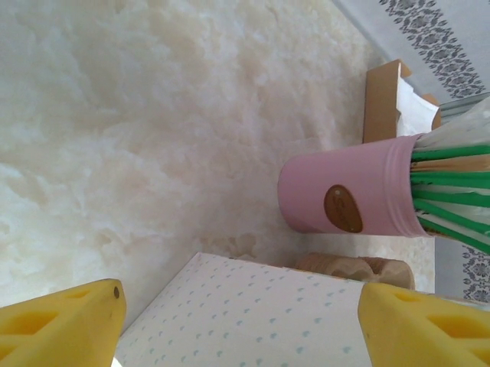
Determine the physical width of the pink cup. Tell me briefly.
About 0.092 metres.
